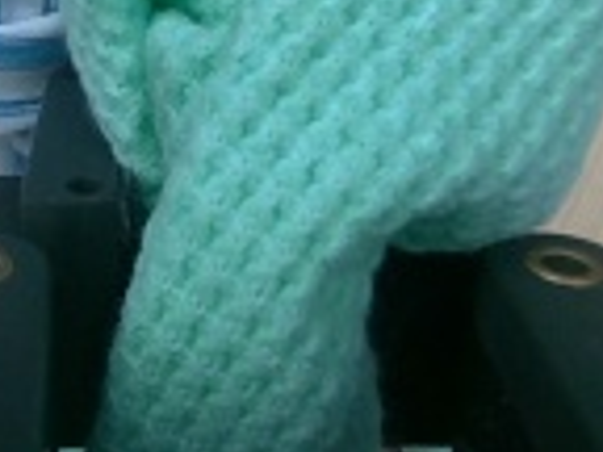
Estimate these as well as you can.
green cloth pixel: (358,98)
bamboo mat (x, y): Can't see any bamboo mat
